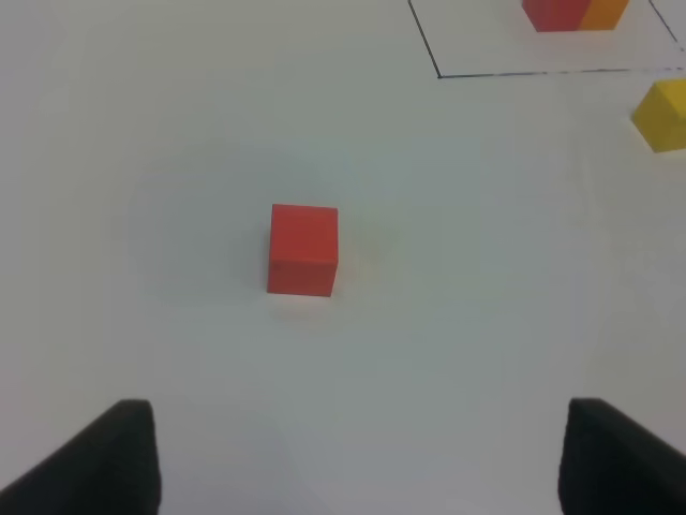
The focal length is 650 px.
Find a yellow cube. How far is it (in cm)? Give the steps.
Location: (662, 115)
Endpoints: (658, 81), (658, 152)
Size in the image = 152 - 81 = 71 px
True size: about 5.6 cm
Depth = focal length * true size / size in the image = 650 * 5.6 / 71 = 51.3 cm
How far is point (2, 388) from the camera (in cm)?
34.6
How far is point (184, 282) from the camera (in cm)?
39.6
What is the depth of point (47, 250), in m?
0.396
